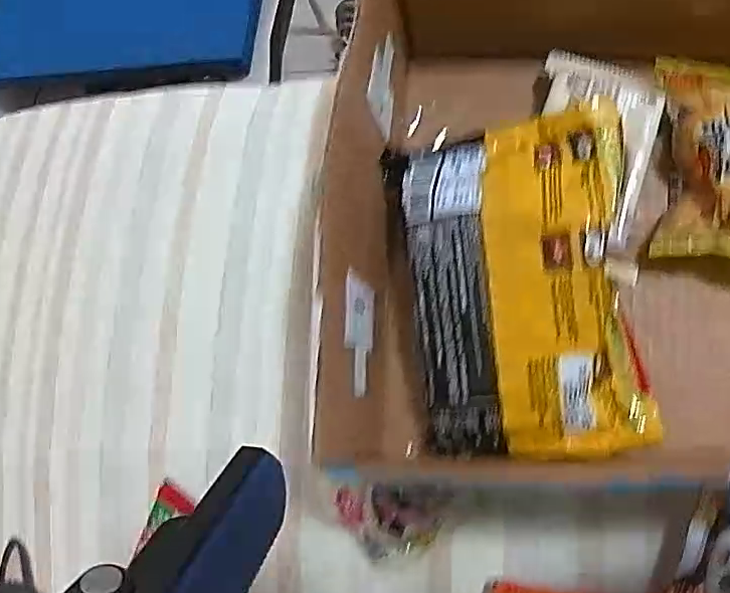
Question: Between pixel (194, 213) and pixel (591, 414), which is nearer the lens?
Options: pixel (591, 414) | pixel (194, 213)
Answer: pixel (591, 414)

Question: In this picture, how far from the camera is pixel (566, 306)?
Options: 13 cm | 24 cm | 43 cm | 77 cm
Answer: 24 cm

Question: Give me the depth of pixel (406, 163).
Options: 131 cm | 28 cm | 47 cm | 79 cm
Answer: 28 cm

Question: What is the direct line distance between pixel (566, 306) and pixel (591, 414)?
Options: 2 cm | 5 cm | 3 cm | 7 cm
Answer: 5 cm

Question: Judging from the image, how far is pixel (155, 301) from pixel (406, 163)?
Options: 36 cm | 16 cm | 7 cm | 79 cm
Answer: 16 cm

